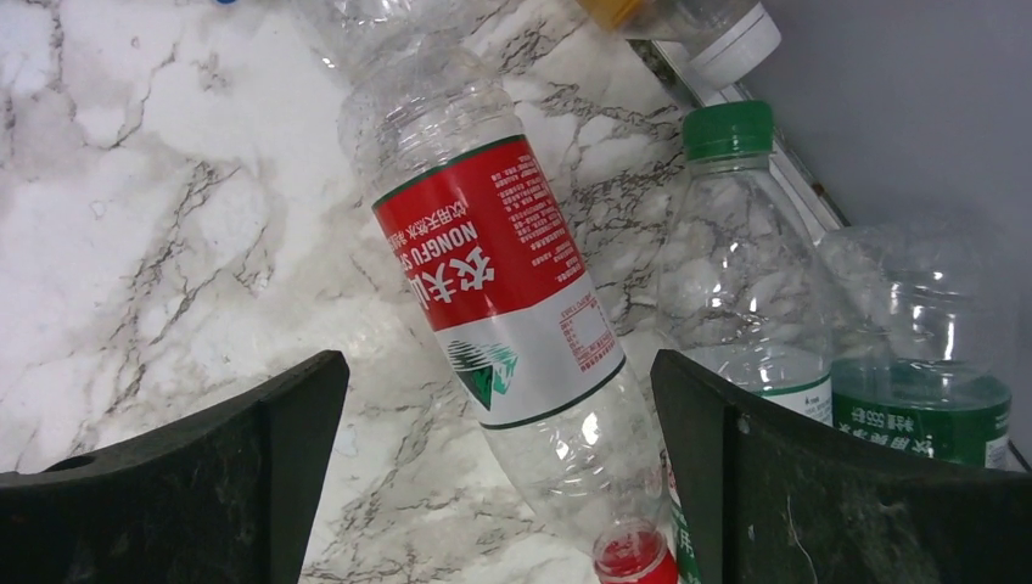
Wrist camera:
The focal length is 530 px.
Along the camera's viewing axis, the red label at (x=471, y=219) is 6.7 inches out.
From the image, the width of the red label at (x=471, y=219) is estimated at 2.3 inches.
The camera's distance to the bottle at (x=431, y=128) comes out to 7.3 inches.
